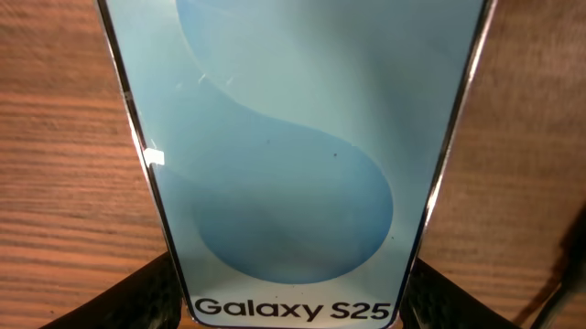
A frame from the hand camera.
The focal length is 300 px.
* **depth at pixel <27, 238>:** 0.091 meters
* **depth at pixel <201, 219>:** 0.075 meters
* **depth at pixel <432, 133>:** 0.065 meters
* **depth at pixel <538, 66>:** 0.065 meters
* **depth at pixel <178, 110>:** 0.062 meters
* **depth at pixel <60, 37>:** 0.062 meters
